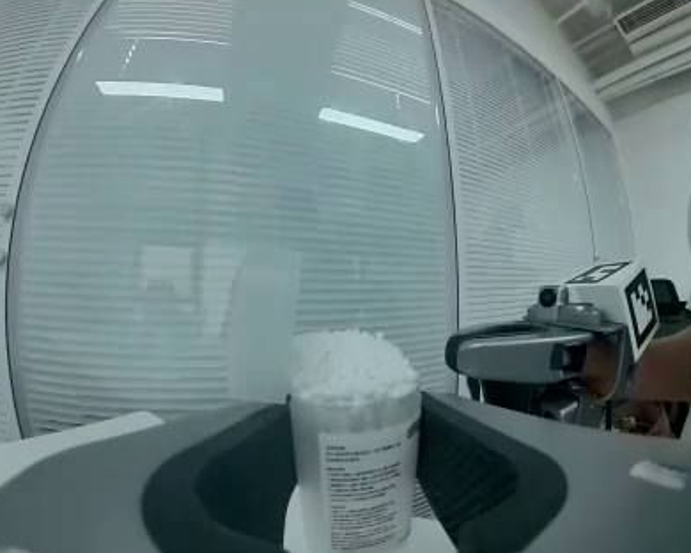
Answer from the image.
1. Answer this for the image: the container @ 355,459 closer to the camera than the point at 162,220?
Yes.
